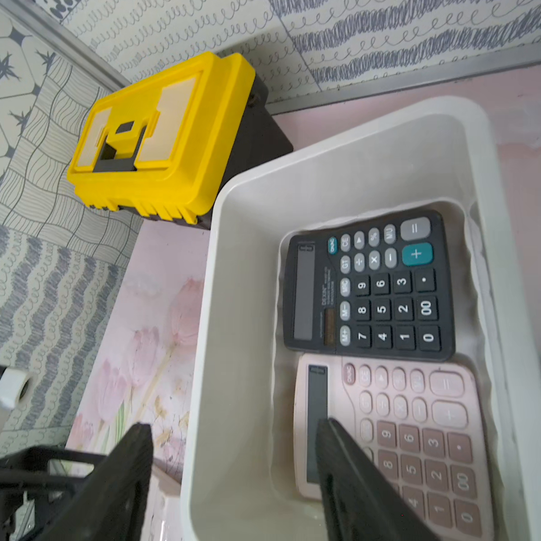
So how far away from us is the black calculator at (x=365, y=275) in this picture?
Around 281 mm.
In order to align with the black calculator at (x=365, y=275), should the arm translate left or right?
Right.
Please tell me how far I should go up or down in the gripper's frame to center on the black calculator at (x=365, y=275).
Down 46 mm.
